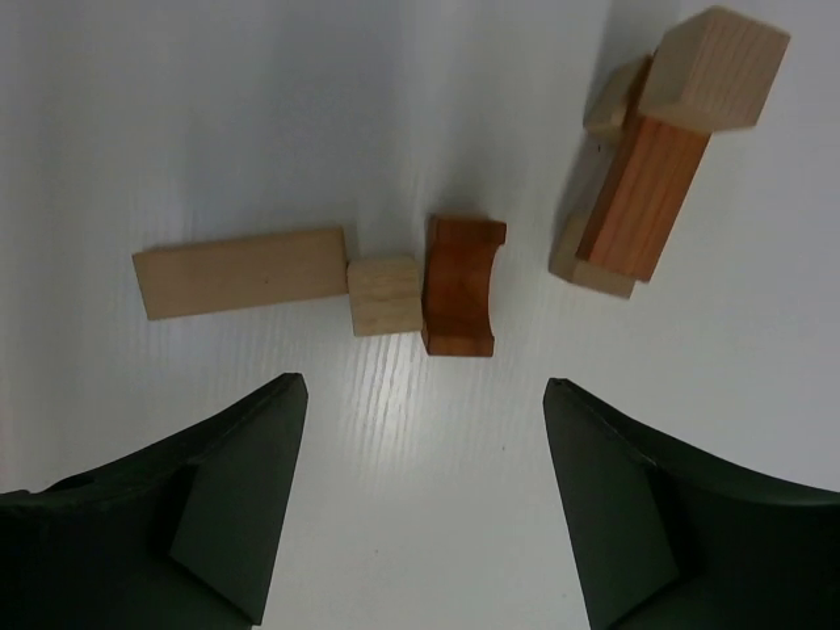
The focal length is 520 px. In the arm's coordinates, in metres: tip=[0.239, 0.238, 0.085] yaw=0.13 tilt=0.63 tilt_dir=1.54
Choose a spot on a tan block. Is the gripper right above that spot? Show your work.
Tan block: pixel (383, 285)
Going straight down, the gripper lands at: (401, 330)
Error right in the picture ≈ -0.006 m
Error up in the picture ≈ 0.020 m
Picture right, in the arm's axes = (cos(yaw), sin(yaw)) = (cos(0.13), sin(0.13)) = (0.992, 0.130)
Picture up, in the arm's axes = (-sin(yaw), cos(yaw)) = (-0.130, 0.992)
Move = error right · picture right + error up · picture up = -0.006 · (0.992, 0.130) + 0.020 · (-0.130, 0.992) = (-0.009, 0.019) m
Goal = tip + move = (0.239, 0.238) + (-0.009, 0.019) = (0.230, 0.257) m
Distance to move = √((-0.009)² + 0.019²) = 0.021 m
Lined up (within 0.02 m)? 0.021 ≥ 0.02, so no
